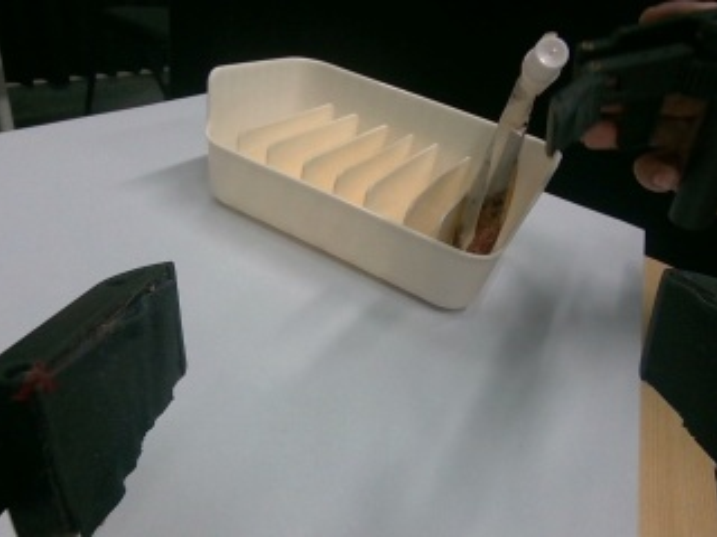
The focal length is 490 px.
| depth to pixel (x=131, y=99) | 2112 millimetres |
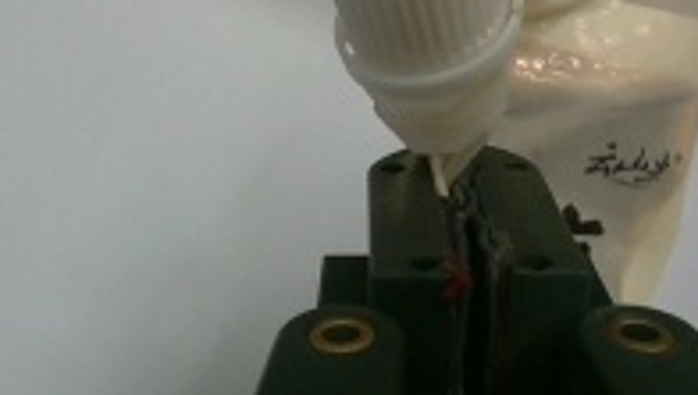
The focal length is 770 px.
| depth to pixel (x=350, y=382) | 66 millimetres |
